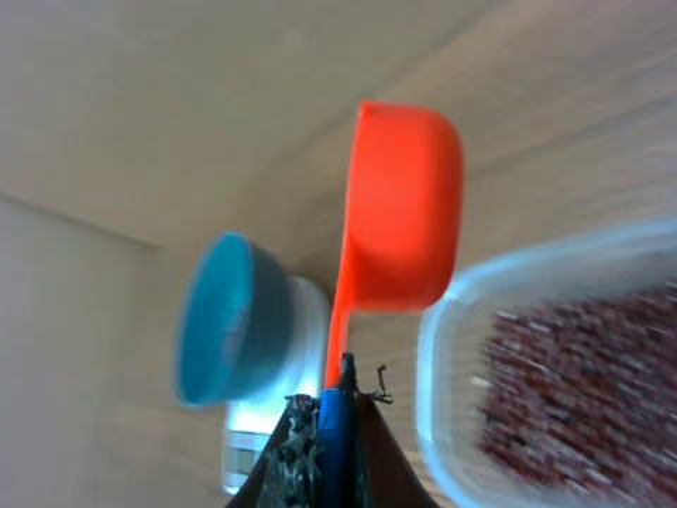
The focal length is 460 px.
(1) How far from the surface at 150,432 is the surface at 656,398? No need to be exact. Write numbers in words.
Solution: thirty-one inches
(2) Give me the range from the camera to the surface at 234,198. No need to be exact. Write numbers in words.
Solution: thirty-two inches
(3) Report the depth value at the surface at 656,398. No need to be exact. Write numbers in words.
Solution: eight inches
